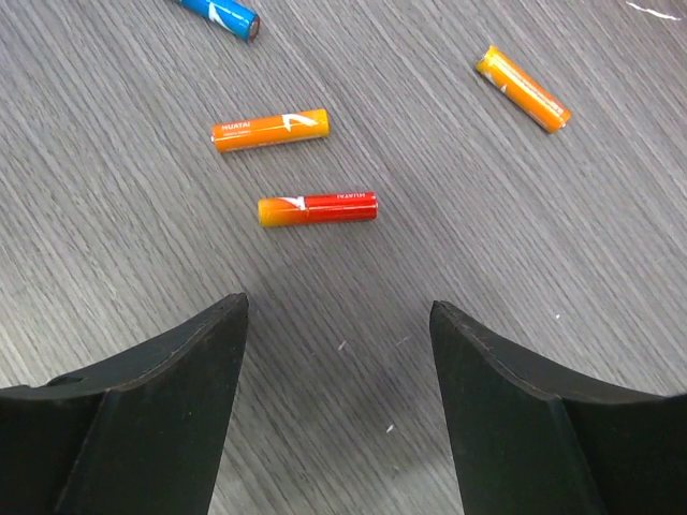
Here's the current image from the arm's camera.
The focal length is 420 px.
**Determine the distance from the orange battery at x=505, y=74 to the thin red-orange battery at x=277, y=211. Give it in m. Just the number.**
0.105

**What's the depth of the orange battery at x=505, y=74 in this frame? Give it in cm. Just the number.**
16.5

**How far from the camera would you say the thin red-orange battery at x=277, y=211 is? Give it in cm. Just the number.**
15.0

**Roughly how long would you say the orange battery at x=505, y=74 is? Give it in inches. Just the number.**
1.7

